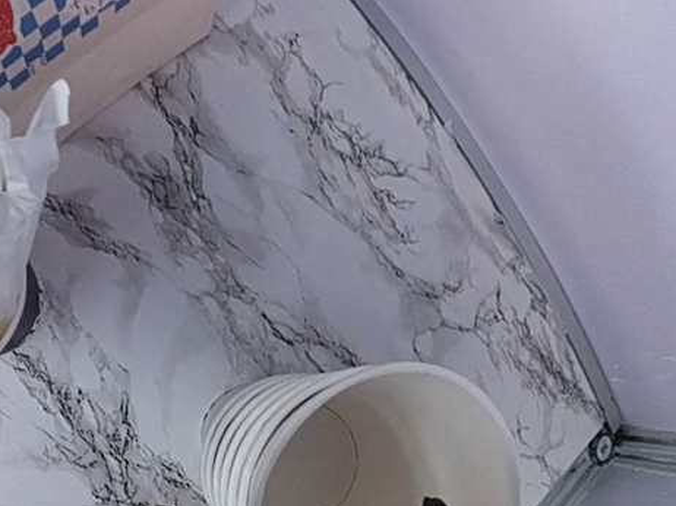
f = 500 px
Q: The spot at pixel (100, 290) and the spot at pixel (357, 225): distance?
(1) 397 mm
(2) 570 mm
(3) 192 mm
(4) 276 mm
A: (3)
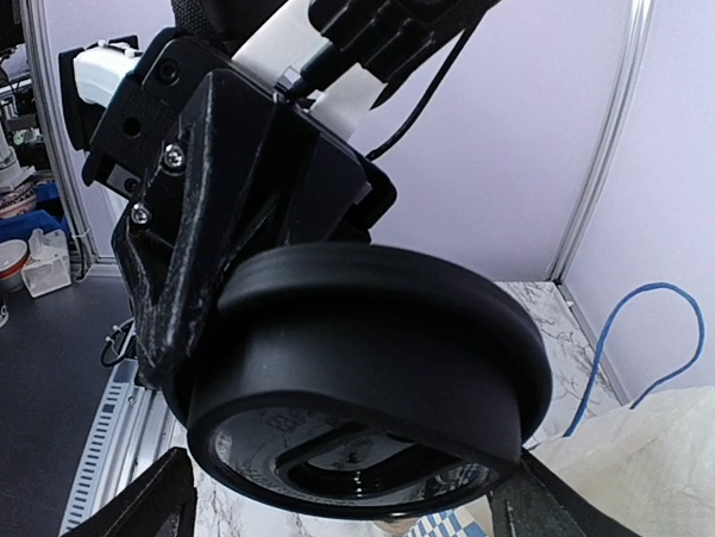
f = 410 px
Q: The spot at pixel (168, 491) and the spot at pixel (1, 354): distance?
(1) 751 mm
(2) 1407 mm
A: (1)
